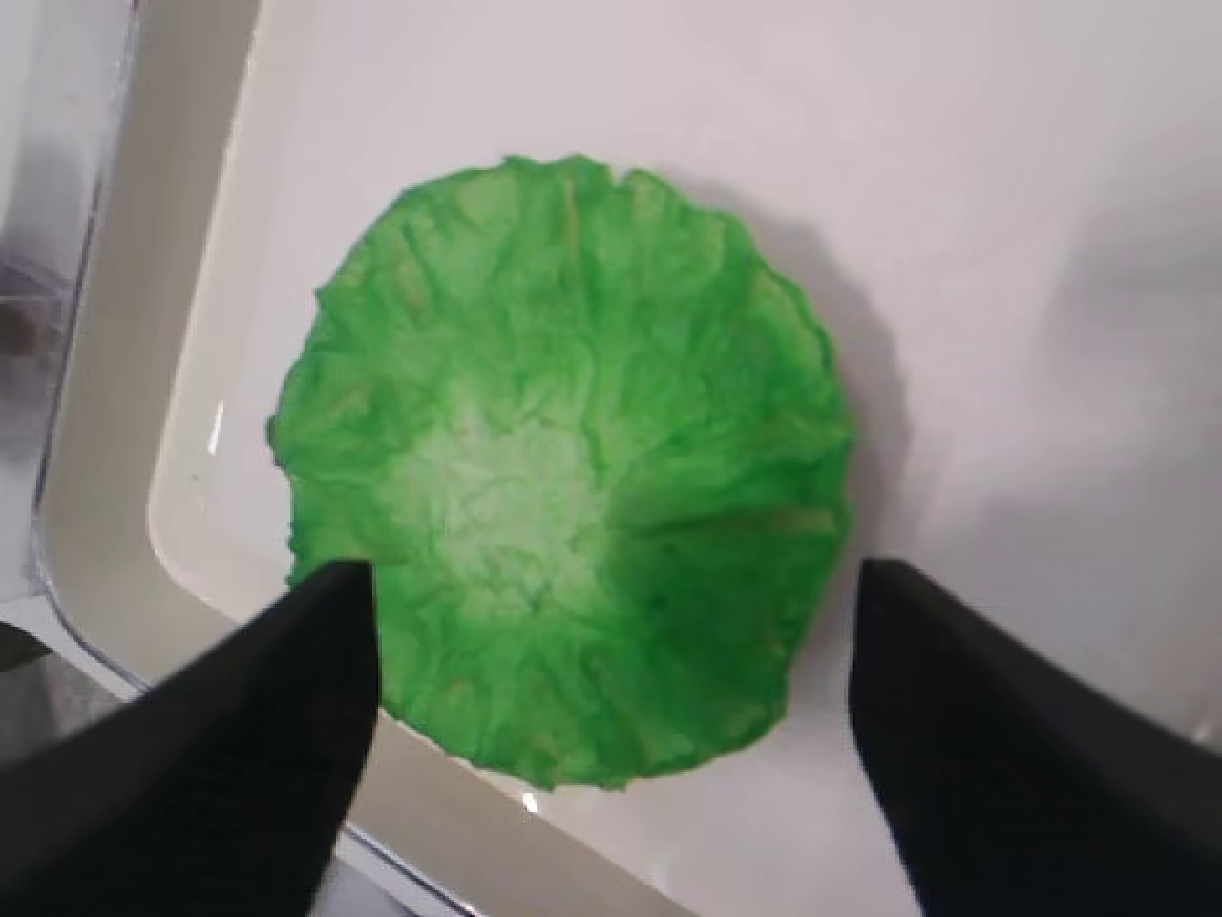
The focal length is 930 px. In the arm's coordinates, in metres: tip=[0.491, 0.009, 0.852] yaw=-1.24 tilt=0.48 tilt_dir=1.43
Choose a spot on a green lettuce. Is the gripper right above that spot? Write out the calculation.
Green lettuce: pixel (562, 405)
Where the gripper would land: (718, 536)
Gap right in the image ~ -0.031 m
Gap up in the image ~ 0.020 m
Image right, in the arm's axes = (cos(yaw), sin(yaw)) = (cos(-1.24), sin(-1.24)) = (0.325, -0.946)
Image up, in the arm's axes = (-sin(yaw), cos(yaw)) = (0.946, 0.325)
Move = gap right * image right + gap up * image up = -0.031 * (0.325, -0.946) + 0.020 * (0.946, 0.325) = (0.009, 0.036) m
Goal = tip + move = (0.491, 0.009) + (0.009, 0.036) = (0.500, 0.045) m
Distance to move = sqrt(0.009**2 + 0.036**2) = 0.037 m
Lined up (within 0.02 m)? 0.037 >= 0.02, so no
